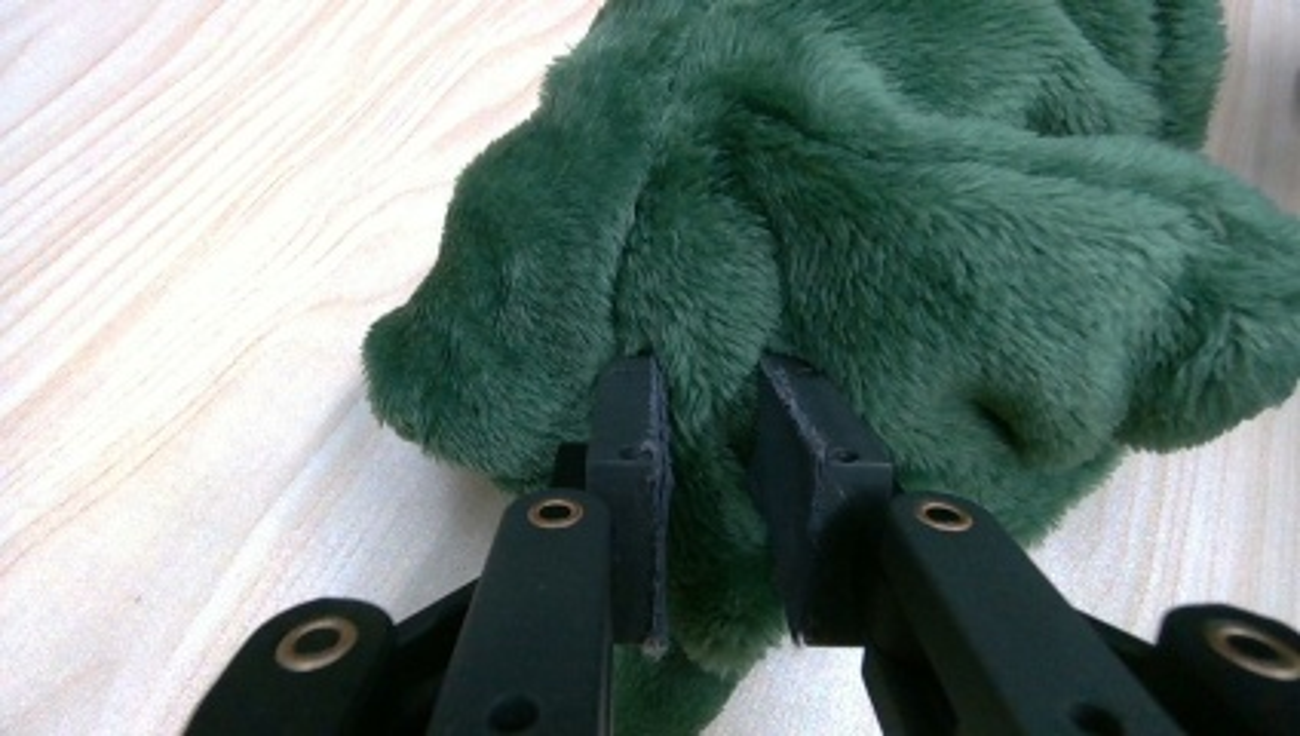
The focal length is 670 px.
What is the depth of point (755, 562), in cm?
9.2
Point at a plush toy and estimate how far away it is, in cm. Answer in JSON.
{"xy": [887, 188], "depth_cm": 8.2}
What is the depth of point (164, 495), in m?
0.136
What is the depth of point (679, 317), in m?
0.091
